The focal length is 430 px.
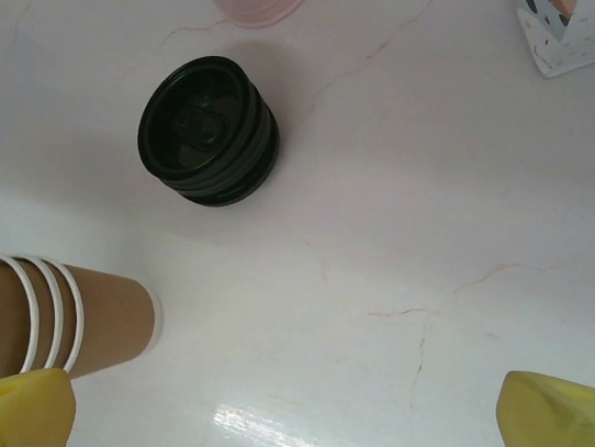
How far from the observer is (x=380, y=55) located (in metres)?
0.300

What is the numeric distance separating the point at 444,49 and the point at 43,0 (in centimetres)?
42.1

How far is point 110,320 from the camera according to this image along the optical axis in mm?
277

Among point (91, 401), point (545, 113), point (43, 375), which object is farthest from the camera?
point (91, 401)

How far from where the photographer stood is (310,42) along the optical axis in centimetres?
32.3

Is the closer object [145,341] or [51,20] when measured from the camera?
[145,341]

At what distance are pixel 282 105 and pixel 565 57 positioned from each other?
177 millimetres

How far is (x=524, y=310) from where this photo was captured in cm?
24.4

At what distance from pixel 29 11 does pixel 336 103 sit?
383 mm

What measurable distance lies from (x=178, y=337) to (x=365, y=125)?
20.8cm

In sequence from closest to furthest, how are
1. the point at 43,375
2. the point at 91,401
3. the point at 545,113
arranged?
1. the point at 43,375
2. the point at 545,113
3. the point at 91,401

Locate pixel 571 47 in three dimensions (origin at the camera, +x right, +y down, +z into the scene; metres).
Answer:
(0.141, -0.090, 0.229)

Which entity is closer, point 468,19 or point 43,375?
point 43,375

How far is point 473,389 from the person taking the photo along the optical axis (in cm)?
24.6

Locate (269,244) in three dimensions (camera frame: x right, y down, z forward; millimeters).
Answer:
(-20, 15, 309)

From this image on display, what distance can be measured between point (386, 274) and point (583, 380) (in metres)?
0.117

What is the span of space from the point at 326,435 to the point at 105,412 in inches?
7.44

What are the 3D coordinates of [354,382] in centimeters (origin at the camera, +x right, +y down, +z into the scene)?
(3.6, 10.1, 27.2)

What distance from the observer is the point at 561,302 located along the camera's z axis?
23.8cm

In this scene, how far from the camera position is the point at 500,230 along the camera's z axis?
10.05 inches

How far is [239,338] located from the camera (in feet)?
1.004

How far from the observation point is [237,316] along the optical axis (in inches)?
12.19

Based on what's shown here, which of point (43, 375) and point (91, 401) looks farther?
point (91, 401)
